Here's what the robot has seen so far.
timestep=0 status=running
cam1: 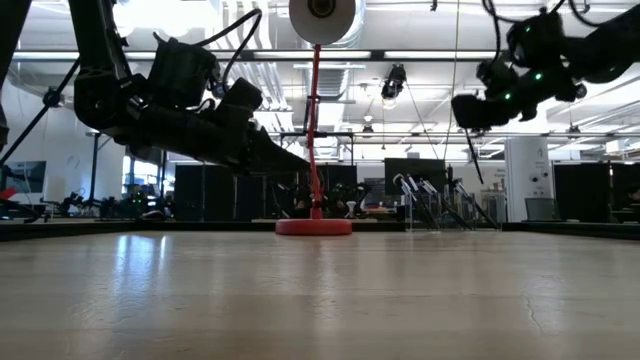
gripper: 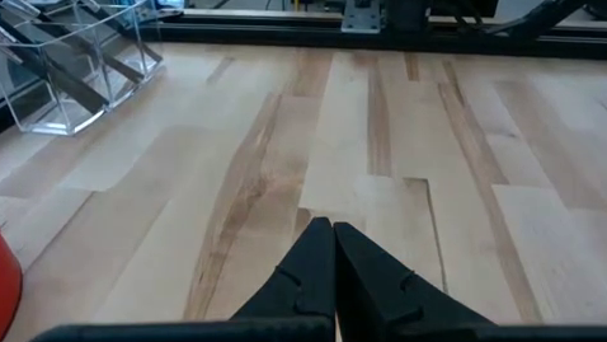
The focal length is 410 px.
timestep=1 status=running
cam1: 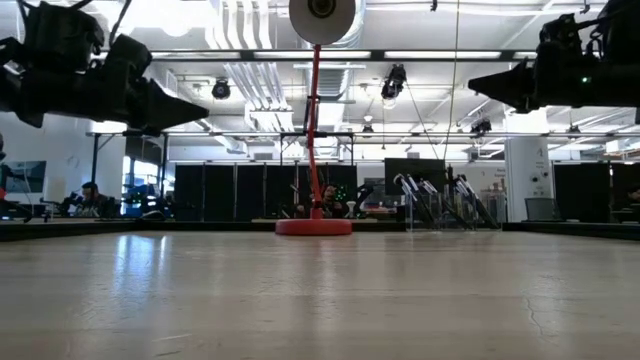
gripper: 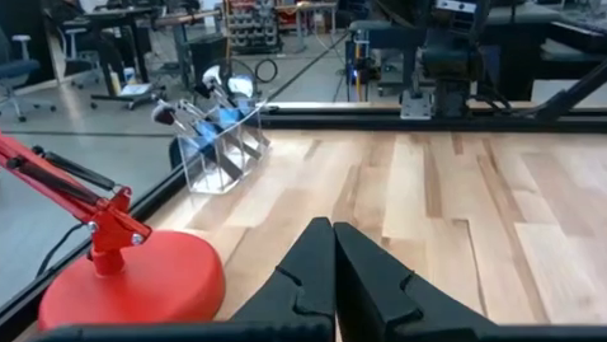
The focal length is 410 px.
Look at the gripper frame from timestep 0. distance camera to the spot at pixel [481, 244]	0.24 m
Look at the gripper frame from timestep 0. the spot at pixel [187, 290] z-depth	0.21 m
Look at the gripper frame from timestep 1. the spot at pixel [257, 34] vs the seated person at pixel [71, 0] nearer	The seated person at pixel [71, 0]
